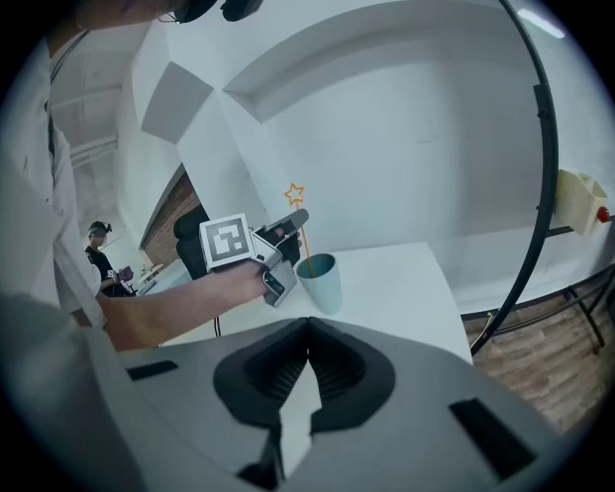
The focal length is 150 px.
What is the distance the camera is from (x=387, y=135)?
1.333 feet

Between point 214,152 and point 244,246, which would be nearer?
point 244,246

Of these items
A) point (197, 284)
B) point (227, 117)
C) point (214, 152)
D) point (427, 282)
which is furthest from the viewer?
point (214, 152)

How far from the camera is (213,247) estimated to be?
0.178m

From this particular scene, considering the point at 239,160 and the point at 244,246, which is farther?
the point at 239,160

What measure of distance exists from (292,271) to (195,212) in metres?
0.952

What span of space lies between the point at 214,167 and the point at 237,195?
6.27 inches

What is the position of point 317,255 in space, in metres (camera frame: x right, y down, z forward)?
(0.021, 0.021, 0.318)

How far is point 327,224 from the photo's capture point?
0.680 meters

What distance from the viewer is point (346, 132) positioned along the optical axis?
45.1cm

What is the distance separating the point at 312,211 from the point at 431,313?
1.887 feet

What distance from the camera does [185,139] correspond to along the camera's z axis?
484 mm

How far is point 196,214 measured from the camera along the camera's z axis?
0.831 metres

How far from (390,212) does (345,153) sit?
11.23 inches

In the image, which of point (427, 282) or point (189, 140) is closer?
point (427, 282)

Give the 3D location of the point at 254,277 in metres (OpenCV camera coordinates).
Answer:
(-0.081, 0.048, 0.218)

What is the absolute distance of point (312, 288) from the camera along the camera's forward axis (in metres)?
0.269

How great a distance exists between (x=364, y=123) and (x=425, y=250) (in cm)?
46.1

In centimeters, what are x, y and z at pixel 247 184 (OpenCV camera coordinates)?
(-21.9, -22.3, 50.1)

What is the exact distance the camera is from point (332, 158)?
1.709 ft

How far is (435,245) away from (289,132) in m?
0.765

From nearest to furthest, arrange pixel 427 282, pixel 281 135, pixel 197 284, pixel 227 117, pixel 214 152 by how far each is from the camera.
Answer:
1. pixel 197 284
2. pixel 427 282
3. pixel 227 117
4. pixel 214 152
5. pixel 281 135

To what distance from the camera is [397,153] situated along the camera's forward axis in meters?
0.426
